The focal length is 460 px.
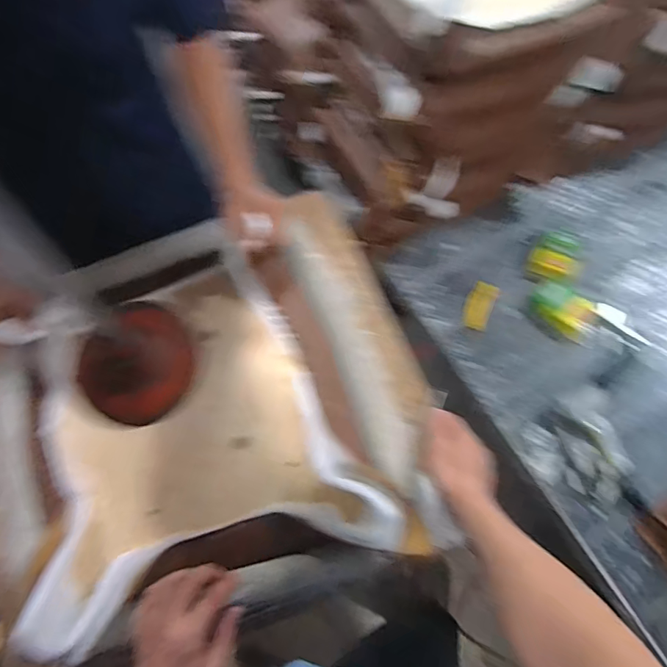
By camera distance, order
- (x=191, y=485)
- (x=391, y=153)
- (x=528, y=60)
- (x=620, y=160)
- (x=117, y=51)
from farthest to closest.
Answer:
(x=620, y=160) → (x=391, y=153) → (x=528, y=60) → (x=117, y=51) → (x=191, y=485)

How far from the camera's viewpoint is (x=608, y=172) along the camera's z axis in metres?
1.240

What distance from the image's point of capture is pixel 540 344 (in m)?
1.040

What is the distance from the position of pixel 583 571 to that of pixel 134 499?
852mm

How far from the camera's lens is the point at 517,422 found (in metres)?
0.978

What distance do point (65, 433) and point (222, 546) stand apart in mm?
273

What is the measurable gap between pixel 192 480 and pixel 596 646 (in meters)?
0.468

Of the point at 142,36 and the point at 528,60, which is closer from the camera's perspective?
the point at 142,36

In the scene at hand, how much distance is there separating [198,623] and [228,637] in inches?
1.65

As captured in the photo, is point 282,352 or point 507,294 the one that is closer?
point 282,352

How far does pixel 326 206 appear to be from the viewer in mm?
826

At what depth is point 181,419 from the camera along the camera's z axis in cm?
61.7

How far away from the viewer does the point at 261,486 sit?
0.606m

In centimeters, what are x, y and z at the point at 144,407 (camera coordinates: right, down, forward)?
(-20.8, 8.3, 48.4)

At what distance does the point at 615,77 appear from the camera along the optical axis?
948mm

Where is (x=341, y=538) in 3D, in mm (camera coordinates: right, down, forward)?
(7, 240, 517)

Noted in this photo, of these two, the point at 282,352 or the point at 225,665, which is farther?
the point at 282,352

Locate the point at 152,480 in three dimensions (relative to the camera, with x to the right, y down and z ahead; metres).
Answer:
(-0.246, 0.201, 0.590)

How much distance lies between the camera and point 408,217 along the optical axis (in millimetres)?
1058

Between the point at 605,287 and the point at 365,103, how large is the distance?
68.1 cm

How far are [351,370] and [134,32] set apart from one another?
0.578 metres

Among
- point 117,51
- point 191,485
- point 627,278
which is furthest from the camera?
point 627,278

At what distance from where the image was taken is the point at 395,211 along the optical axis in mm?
1056
